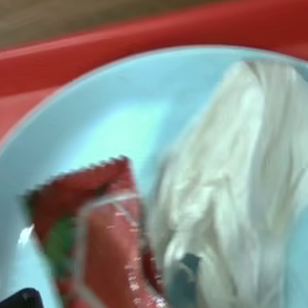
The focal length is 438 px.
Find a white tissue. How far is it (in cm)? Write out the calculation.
Position in the image: (242, 201)
Opposite edges: (149, 201), (291, 236)
Apparent size = √((291 − 149)² + (236 − 201)²) = 146 px
Physical size ≈ 4.4 cm
Depth = focal length × physical size / apparent size = 438 × 4.4 / 146 = 13.2 cm
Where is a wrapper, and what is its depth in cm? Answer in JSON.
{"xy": [108, 286], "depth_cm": 12.5}
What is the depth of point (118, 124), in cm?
15.1
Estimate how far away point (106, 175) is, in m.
0.126
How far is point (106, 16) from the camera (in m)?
0.171
